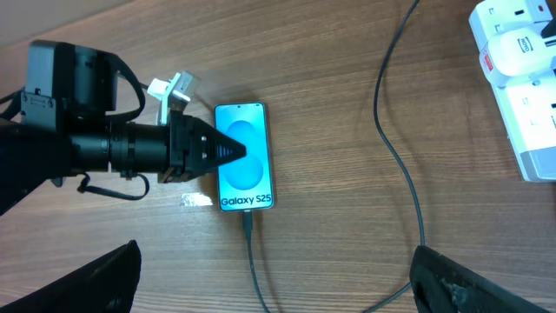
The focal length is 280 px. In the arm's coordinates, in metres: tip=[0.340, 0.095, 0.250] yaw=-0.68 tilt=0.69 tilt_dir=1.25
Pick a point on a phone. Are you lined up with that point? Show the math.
Phone: at (246, 190)
Spot straight below the gripper: (335, 227)
Error right in the image: about -0.110 m
Error up in the image: about 0.044 m
Image right, in the arm's axes = (cos(yaw), sin(yaw)) = (cos(-0.68), sin(-0.68)) = (0.778, -0.629)
Image up, in the arm's axes = (-sin(yaw), cos(yaw)) = (0.629, 0.778)
Move = error right * image right + error up * image up = -0.110 * (0.778, -0.629) + 0.044 * (0.629, 0.778) = (-0.058, 0.103) m
New position = tip + move = (0.340, 0.095) + (-0.058, 0.103) = (0.282, 0.198) m
Distance to move = sqrt((-0.058)^2 + 0.103^2) = 0.118 m
Lined up (within 0.02 m)? 0.118 >= 0.02, so no
